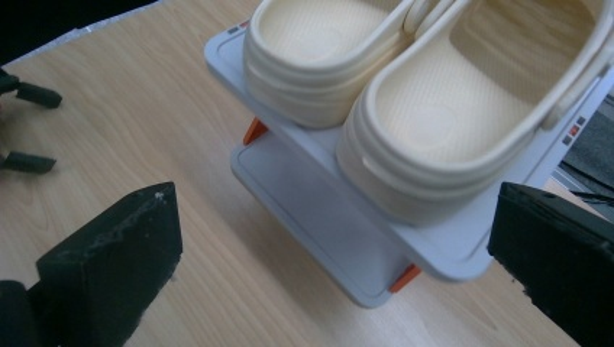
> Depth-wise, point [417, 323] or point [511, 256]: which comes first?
point [511, 256]
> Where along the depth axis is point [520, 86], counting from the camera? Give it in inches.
8.2 in
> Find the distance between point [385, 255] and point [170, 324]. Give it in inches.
9.0 in
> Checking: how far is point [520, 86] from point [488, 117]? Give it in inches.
1.9 in
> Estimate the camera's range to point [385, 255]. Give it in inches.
13.4 in
